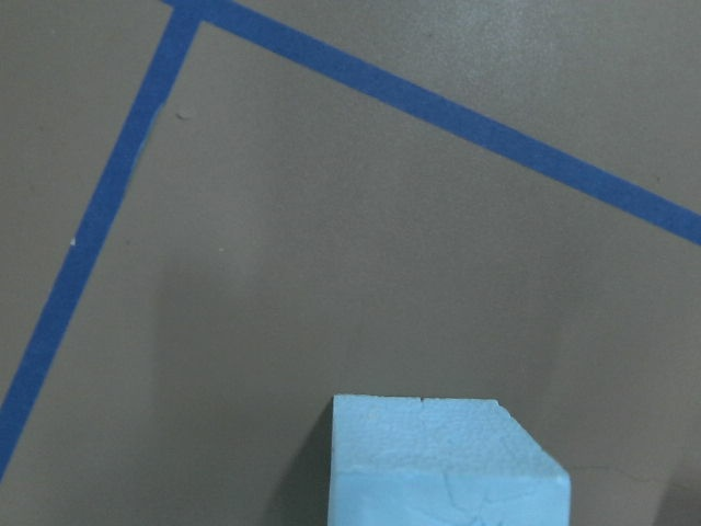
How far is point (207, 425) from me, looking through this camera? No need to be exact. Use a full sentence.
The range from the camera to point (207, 425) is 7 inches.
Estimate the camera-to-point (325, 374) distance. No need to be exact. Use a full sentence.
From the lens, point (325, 374) is about 7 inches away.
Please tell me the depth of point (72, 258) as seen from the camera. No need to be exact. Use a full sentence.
From the lens, point (72, 258) is about 7 inches away.
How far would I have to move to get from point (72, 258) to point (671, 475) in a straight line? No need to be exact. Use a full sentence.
The segment joining point (72, 258) and point (671, 475) has a length of 9 inches.
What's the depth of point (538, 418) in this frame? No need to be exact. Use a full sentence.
The camera sees point (538, 418) at a depth of 7 inches.
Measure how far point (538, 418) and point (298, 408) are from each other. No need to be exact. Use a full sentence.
Between point (538, 418) and point (298, 408), the distance is 3 inches.
